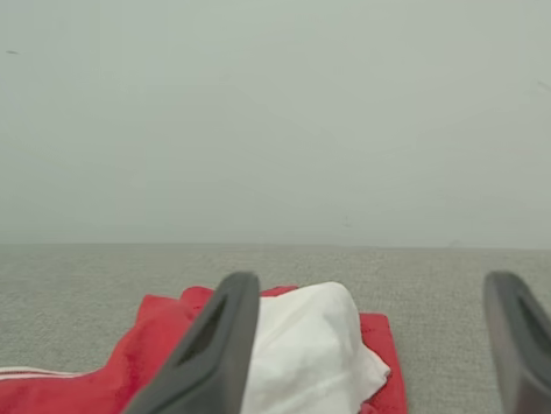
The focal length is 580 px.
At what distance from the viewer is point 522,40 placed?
1.828 ft

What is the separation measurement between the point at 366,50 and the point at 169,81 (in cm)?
23.0

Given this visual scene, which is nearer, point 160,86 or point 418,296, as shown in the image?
point 418,296

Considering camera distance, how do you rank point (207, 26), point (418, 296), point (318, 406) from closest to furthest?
point (318, 406) < point (418, 296) < point (207, 26)

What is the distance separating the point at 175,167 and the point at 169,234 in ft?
0.311

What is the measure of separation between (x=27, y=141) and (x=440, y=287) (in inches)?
23.22

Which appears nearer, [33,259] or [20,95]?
[33,259]

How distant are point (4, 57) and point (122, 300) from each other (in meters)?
0.447

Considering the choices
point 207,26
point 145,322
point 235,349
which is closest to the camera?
point 235,349

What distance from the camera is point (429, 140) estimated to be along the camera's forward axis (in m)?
0.622

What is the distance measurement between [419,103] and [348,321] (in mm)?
395

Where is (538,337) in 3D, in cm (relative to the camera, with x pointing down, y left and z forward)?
(2.0, -4.1, 8.3)

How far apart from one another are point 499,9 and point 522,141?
0.451 feet

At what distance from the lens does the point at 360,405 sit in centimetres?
23.1

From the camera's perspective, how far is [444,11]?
0.571m

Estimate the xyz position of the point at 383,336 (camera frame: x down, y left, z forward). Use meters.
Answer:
(0.073, -0.061, 0.315)

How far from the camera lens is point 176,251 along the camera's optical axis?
52.6 cm

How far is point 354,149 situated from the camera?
65.2 cm

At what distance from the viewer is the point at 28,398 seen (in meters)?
0.230

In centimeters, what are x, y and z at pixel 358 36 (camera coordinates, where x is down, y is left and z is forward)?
(-17.8, -8.8, 60.5)

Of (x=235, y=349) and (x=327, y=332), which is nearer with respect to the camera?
(x=235, y=349)

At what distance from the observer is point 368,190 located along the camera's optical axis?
66.6 centimetres

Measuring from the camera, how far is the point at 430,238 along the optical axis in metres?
0.666
